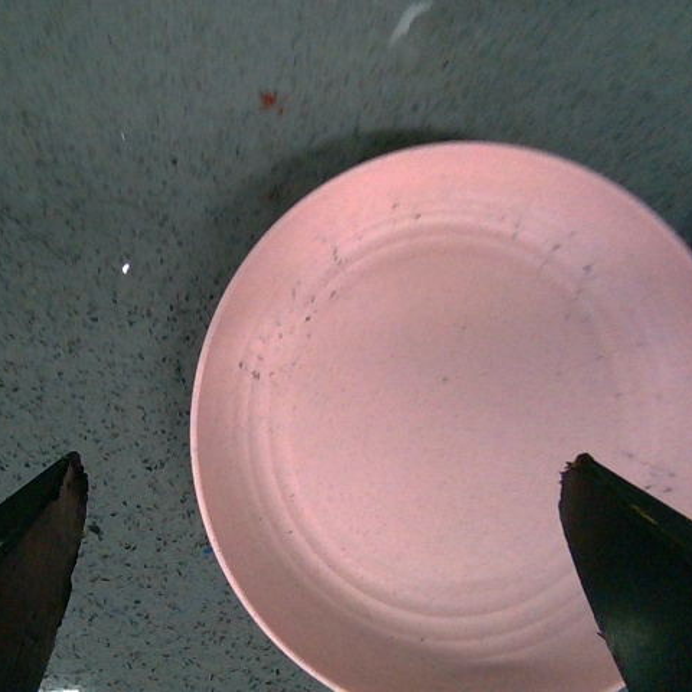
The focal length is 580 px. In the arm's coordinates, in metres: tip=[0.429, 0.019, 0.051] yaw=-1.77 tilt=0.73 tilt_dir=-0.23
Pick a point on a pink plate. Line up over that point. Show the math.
Pink plate: at (459, 418)
Spot straight below the gripper: (277, 476)
Offset right in the picture ≈ 0.077 m
Offset up in the picture ≈ 0.025 m
Picture right, in the arm's axes = (cos(yaw), sin(yaw)) = (cos(-1.77), sin(-1.77)) = (-0.198, -0.980)
Picture up, in the arm's axes = (-sin(yaw), cos(yaw)) = (0.980, -0.198)
Move = offset right × picture right + offset up × picture up = 0.077 × (-0.198, -0.980) + 0.025 × (0.980, -0.198) = (0.009, -0.080) m
New position = tip + move = (0.429, 0.019) + (0.009, -0.080) = (0.438, -0.061) m
Length of the move = √(0.009² + (-0.080)²) = 0.081 m
Lined up before moving (within 0.02 m)? 0.081 ≥ 0.02, so no
